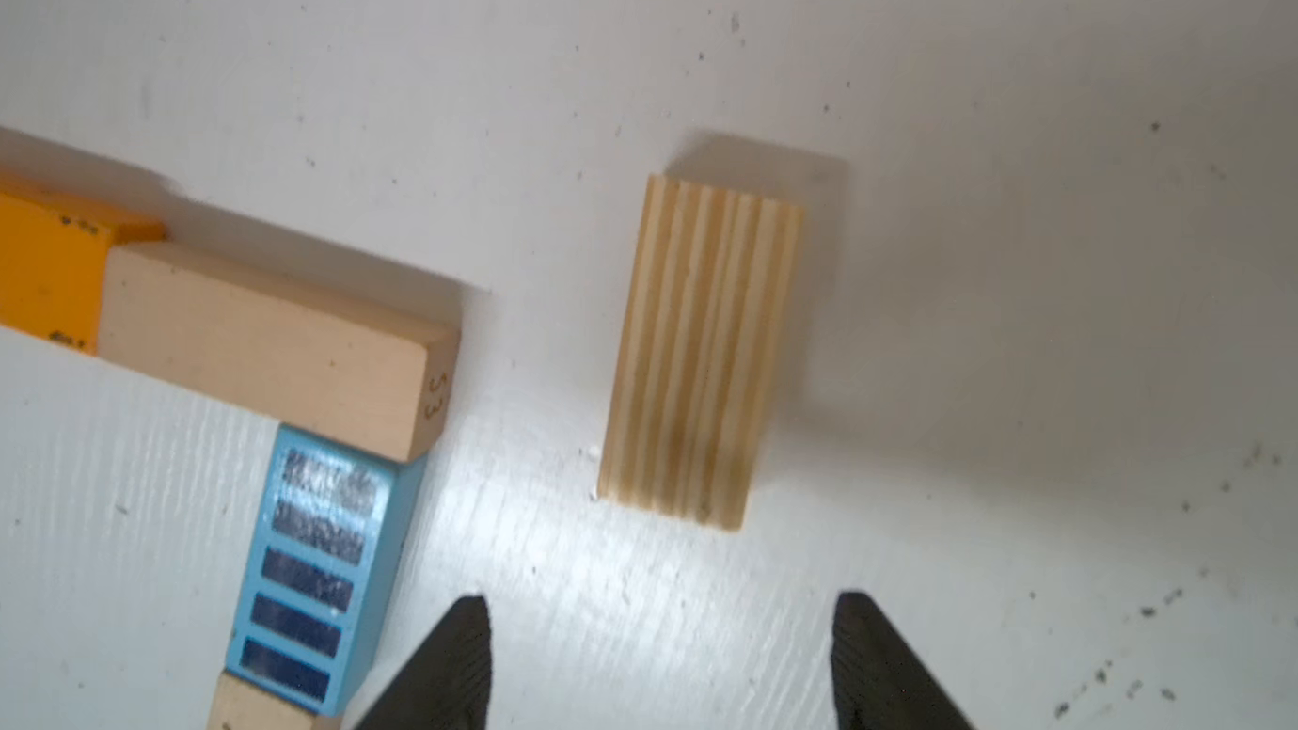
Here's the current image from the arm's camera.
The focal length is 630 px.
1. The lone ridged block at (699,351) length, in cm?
Roughly 6.2cm at its longest.
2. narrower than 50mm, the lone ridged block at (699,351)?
Yes
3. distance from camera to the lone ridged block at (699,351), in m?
Depth: 0.127m.
